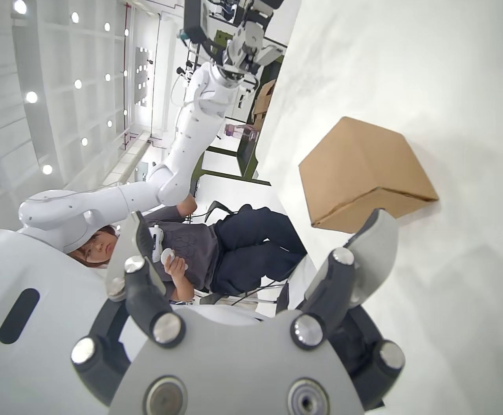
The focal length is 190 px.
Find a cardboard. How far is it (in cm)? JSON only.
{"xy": [362, 168], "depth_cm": 14.9}
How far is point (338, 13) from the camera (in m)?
0.29
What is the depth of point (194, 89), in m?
0.42
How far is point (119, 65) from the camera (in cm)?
591.2
